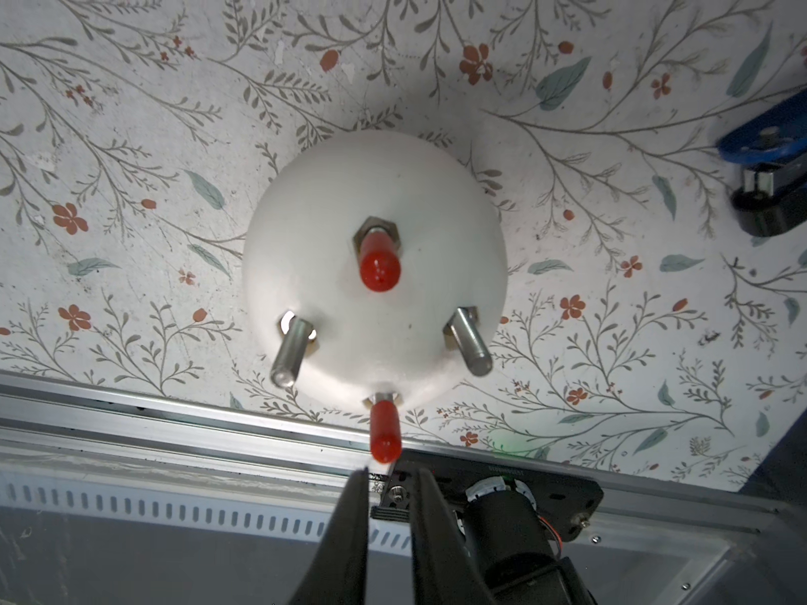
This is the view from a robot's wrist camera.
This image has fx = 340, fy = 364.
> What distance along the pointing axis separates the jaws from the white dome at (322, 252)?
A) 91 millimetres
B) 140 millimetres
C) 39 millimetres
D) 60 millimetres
C
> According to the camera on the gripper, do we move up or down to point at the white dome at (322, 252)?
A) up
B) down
A
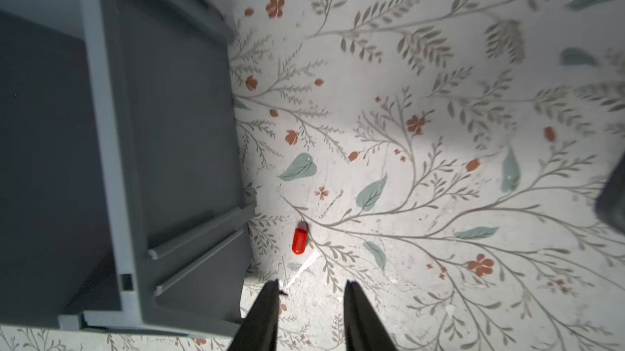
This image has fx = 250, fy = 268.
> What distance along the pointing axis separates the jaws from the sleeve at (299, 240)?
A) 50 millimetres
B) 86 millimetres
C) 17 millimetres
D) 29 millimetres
B
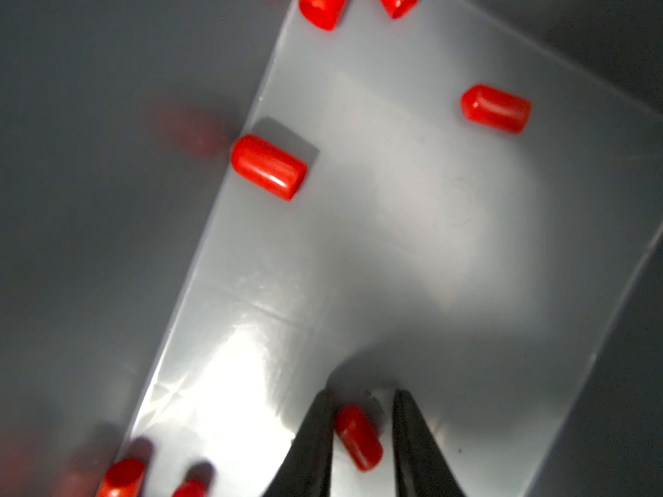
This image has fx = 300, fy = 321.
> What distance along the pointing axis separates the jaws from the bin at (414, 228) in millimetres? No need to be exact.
20 millimetres
